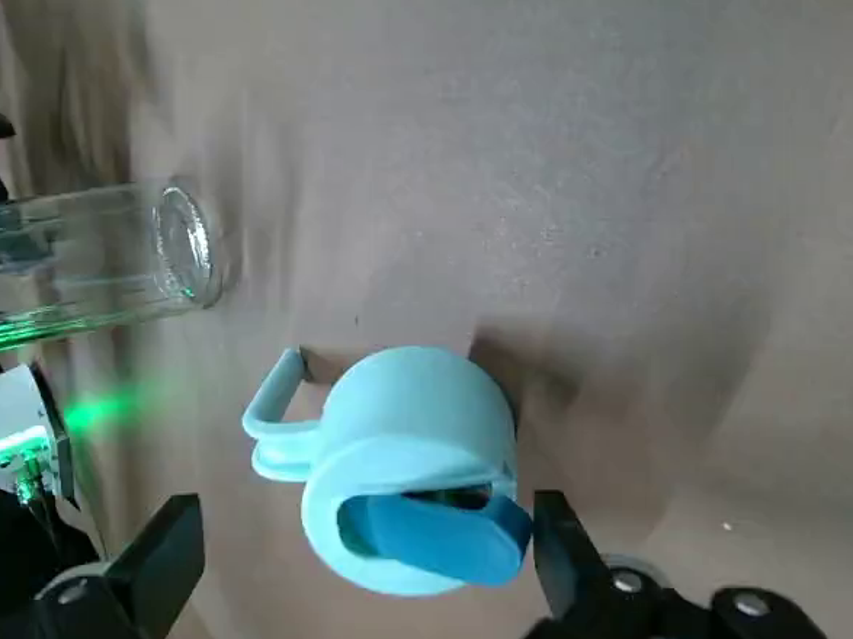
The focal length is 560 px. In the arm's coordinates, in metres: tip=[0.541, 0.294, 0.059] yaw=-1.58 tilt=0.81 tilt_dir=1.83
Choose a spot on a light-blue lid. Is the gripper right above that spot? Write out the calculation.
Light-blue lid: pixel (410, 449)
Where the gripper would land: (372, 497)
Gap right in the image ≈ 0.013 m
Gap up in the image ≈ 0.020 m
Image right, in the arm's axes = (cos(yaw), sin(yaw)) = (cos(-1.58), sin(-1.58)) = (-0.009, -1.000)
Image up, in the arm's axes = (-sin(yaw), cos(yaw)) = (1.000, -0.009)
Move = gap right · image right + gap up · image up = 0.013 · (-0.009, -1.000) + 0.020 · (1.000, -0.009) = (0.020, -0.013) m
Goal = tip + move = (0.541, 0.294) + (0.020, -0.013) = (0.561, 0.281) m
Distance to move = √(0.020² + (-0.013)²) = 0.024 m
Lined up (within 0.02 m)? 0.024 ≥ 0.02, so no
